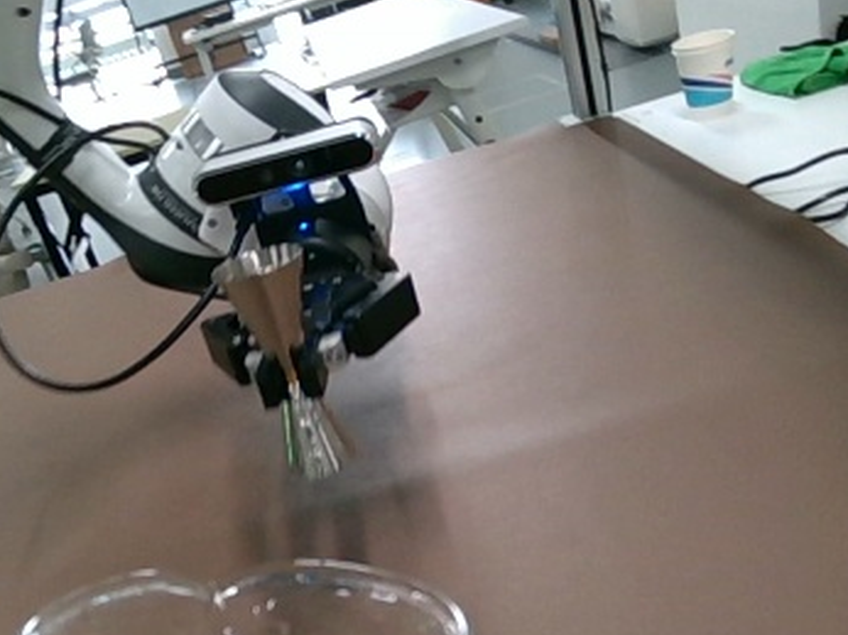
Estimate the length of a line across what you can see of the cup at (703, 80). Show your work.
Physical span ≈ 8.8 cm
Edges: (703, 33), (703, 109)
Apparent span = 109 − 33 = 76 px
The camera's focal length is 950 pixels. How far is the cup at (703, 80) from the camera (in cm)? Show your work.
Depth = focal length × physical span ÷ apparent span = 950 × 8.8 ÷ 76 = 110.0 cm
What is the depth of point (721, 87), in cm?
114.0
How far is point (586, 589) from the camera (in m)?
0.493
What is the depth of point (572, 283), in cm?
83.2
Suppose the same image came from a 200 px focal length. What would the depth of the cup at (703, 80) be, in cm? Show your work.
Depth = focal length × physical span ÷ apparent span = 200 × 8.8 ÷ 76 = 23.2 cm
